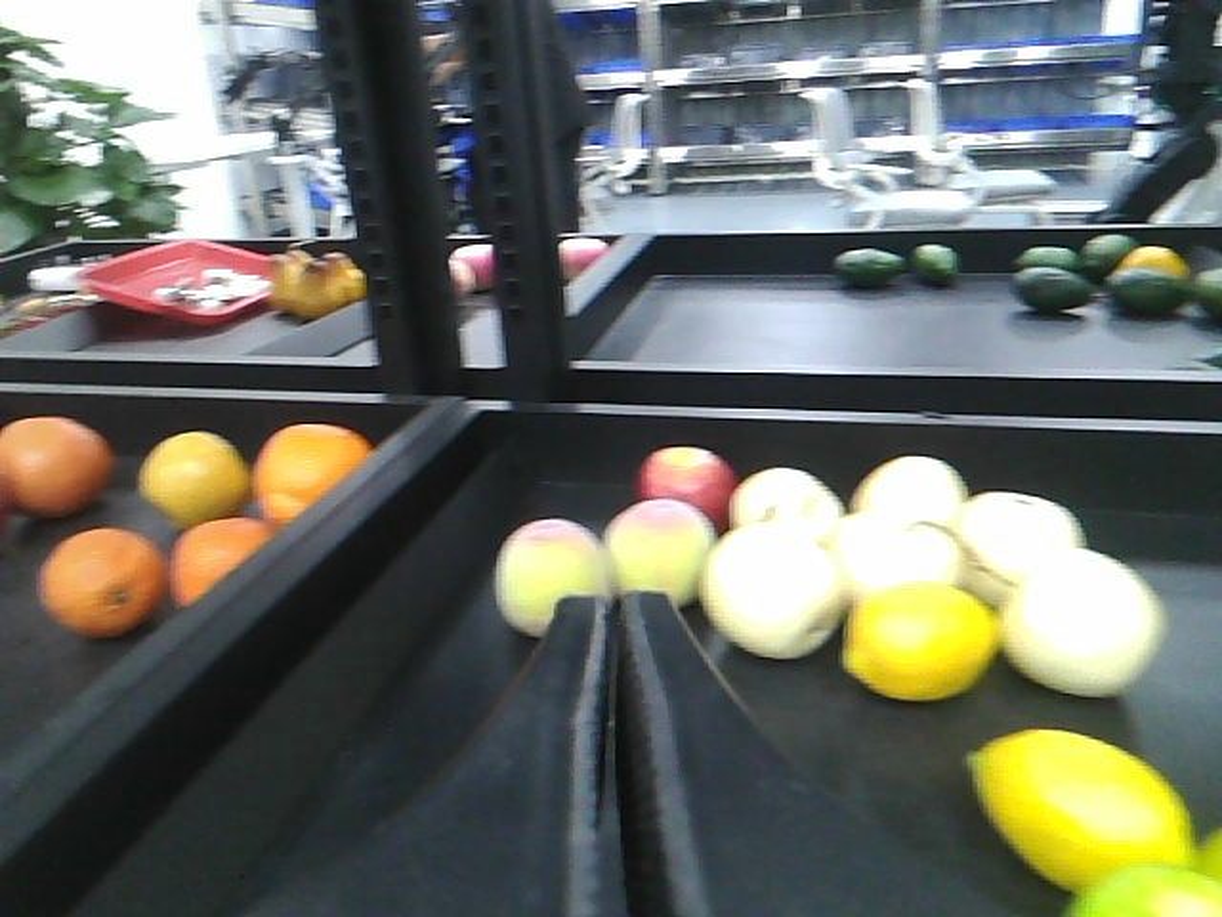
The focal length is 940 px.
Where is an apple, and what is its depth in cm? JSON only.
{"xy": [554, 558], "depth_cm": 61.1}
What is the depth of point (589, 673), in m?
0.095
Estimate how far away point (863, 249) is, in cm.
151.3
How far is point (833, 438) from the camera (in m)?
0.784
